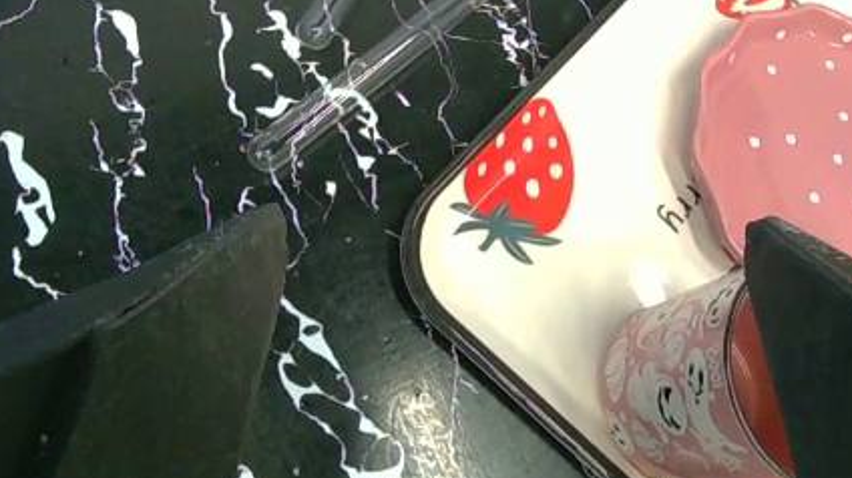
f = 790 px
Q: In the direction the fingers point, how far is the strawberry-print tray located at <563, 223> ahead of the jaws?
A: 0.139 meters.
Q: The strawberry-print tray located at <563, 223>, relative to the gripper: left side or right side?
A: Right.
